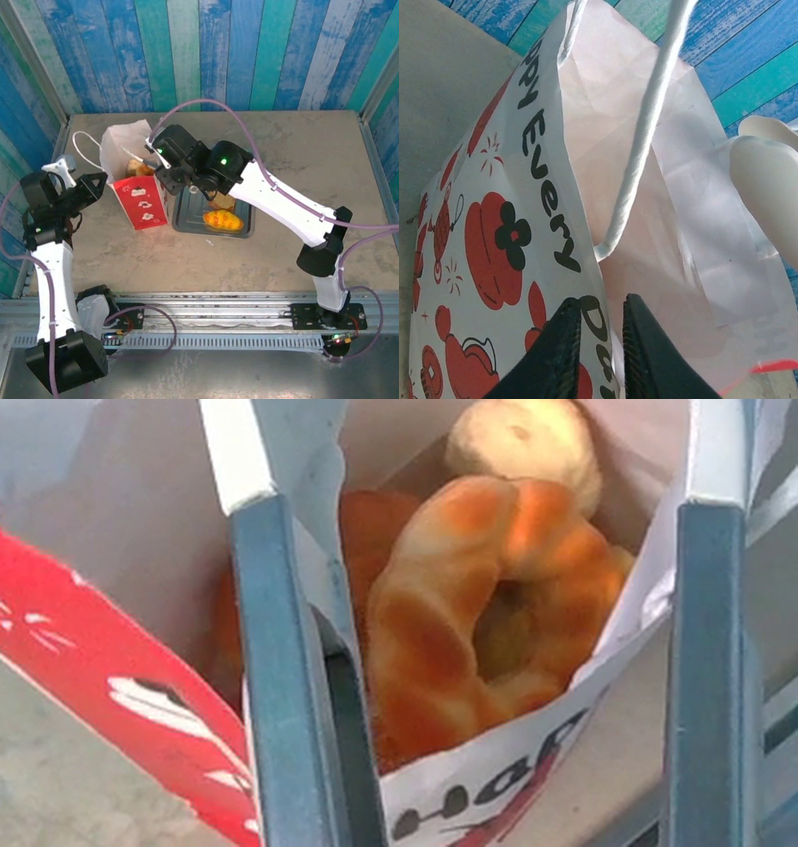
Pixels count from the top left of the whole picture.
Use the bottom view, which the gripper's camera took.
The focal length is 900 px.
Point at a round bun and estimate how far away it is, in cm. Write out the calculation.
Position in the image: (527, 436)
Edge pixels: (462, 416), (597, 461)
Size in pixels = sqrt((597 - 462)^2 + (461 - 416)^2) = 142 px
Physical size: about 5.4 cm
Depth = focal length * physical size / size in pixels = 900 * 5.4 / 142 = 34.2 cm
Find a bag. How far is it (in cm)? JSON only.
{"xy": [0, 553], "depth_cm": 14.5}
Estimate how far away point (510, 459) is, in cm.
33.6
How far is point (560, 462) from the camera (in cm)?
33.6
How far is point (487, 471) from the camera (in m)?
0.340
